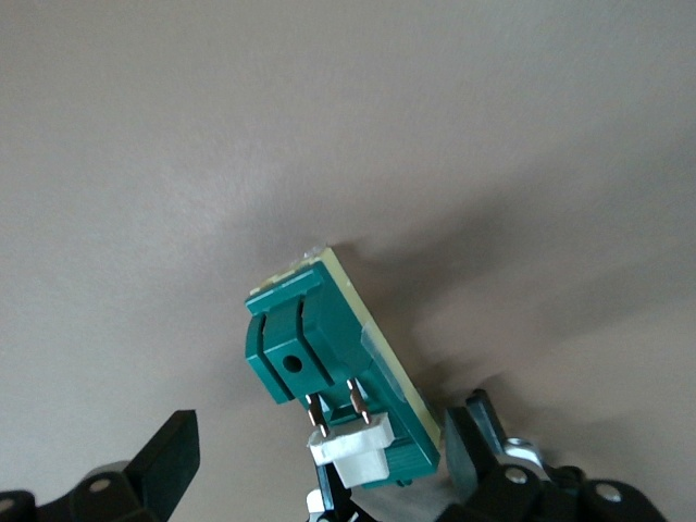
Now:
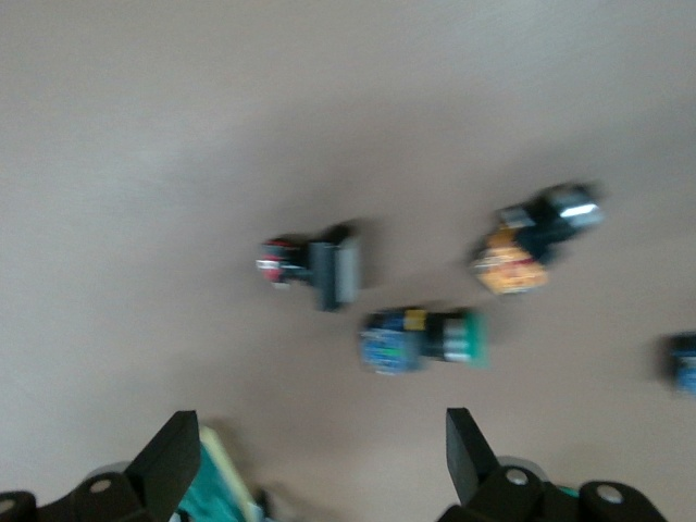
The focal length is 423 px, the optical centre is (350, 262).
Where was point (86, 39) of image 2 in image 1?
out of view
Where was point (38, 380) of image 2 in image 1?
[42, 236]
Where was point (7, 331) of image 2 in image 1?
out of view
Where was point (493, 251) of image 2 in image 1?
out of view
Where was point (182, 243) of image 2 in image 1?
out of view
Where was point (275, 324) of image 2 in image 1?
out of view
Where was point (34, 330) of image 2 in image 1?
[16, 131]
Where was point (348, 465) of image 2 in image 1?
[620, 259]
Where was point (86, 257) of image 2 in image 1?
out of view
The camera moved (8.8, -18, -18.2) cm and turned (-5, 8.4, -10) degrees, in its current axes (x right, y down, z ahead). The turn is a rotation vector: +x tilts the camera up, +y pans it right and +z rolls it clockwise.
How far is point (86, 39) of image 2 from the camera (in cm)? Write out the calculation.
In image 1: out of view, so can't triangulate
Depth by eye ≈ 26.0 cm
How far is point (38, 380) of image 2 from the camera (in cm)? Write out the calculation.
In image 1: (42, 236)
Lens distortion: small
Corrected for the turn = (42, 236) rotated by (5, -8.4, 10) degrees = (-57, 126)
Parallax in y = 126 − 380 = -254 px
Pixels from centre = 126 − 262 = -136 px
Depth = (focal length × move down − pixels from centre × move ahead) / parallax = (423 × (-18) − (-136) × (-18.2)) / (-254) = (-7614 − 2475.2) / (-254) = -10089.2 / (-254) = 39.7 cm
